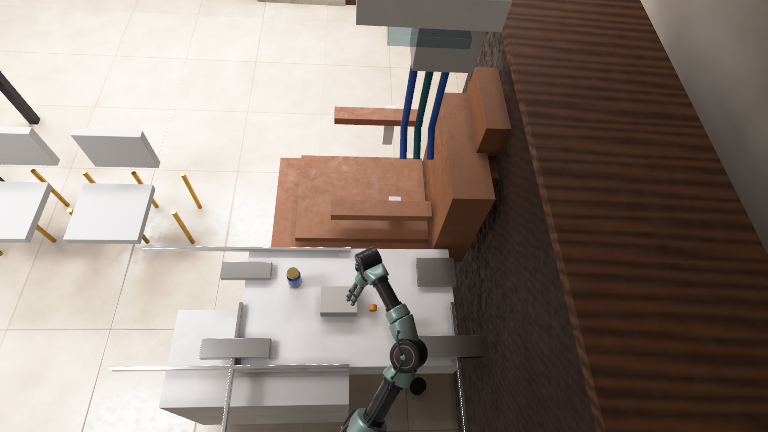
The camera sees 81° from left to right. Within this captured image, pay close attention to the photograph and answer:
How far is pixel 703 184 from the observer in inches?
56.62

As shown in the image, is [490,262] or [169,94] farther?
[169,94]

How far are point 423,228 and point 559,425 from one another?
1.16m

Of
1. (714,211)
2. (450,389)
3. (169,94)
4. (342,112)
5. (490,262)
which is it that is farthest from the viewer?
(169,94)

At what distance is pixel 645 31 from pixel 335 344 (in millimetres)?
1810

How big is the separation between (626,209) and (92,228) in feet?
8.78

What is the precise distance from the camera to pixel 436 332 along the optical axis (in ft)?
6.51

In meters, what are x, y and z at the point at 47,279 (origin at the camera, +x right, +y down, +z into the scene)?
(-2.151, 0.406, 2.878)

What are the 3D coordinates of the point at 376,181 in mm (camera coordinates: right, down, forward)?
(-41, -189, 2462)

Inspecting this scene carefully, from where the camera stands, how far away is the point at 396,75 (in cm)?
405.4

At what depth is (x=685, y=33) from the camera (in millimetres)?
2114

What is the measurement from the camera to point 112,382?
2606 mm

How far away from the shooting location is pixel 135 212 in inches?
103.63

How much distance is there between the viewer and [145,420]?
8.272ft

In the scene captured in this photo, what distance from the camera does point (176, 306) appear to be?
9.368ft

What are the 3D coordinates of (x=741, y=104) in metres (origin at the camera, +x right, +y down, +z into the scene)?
(1.434, -0.447, 1.806)

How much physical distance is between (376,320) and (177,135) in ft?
8.09

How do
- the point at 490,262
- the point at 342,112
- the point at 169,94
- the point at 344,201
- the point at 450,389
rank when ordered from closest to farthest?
the point at 490,262 < the point at 344,201 < the point at 342,112 < the point at 450,389 < the point at 169,94

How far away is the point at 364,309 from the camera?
2.01 meters

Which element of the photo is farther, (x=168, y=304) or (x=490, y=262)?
(x=168, y=304)

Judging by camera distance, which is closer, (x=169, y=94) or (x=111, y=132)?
(x=111, y=132)

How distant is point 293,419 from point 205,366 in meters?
0.70

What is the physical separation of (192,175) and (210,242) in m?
0.60
